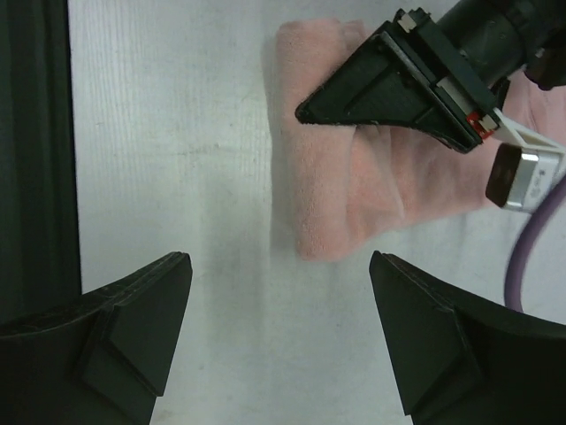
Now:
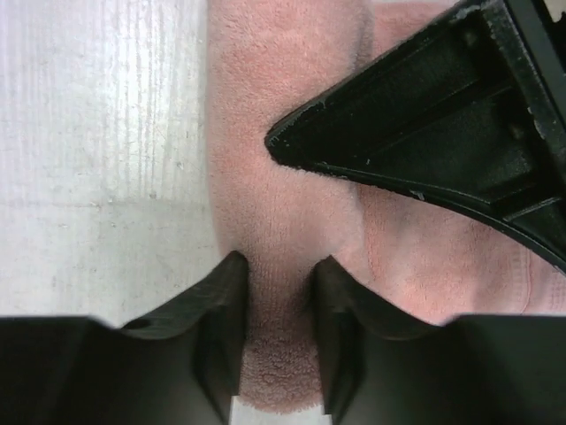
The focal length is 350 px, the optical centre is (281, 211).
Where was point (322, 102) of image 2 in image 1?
moved
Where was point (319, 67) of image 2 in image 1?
[316, 60]
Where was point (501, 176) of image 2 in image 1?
[412, 106]
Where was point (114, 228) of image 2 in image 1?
[194, 169]
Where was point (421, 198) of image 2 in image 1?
[375, 123]
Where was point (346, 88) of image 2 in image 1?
moved
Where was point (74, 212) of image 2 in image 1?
[169, 161]
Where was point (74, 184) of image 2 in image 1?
[169, 143]
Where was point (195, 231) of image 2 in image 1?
[244, 168]
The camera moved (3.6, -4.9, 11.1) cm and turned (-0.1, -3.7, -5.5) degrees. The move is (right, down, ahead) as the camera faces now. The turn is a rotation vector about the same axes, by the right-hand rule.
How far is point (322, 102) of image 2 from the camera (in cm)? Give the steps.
Match in image 1: it moved, so can't triangulate
Depth ≈ 11.5 cm
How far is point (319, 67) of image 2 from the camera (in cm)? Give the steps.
Match in image 1: (316, 60)
Lens distortion: small
Corrected for the turn = (316, 60) rotated by (0.1, 3.7, 5.5) degrees = (354, 63)
Parallax in x = 354 − 319 = 35 px
Pixels from centre = 354 − 281 = 73 px
Depth = (focal length × move right − pixels from centre × move ahead) ÷ parallax = (350 × 3.6 − 73 × 11.1) ÷ 35 = (1260 − 810.3) ÷ 35 = 449.7 ÷ 35 = 12.8 cm
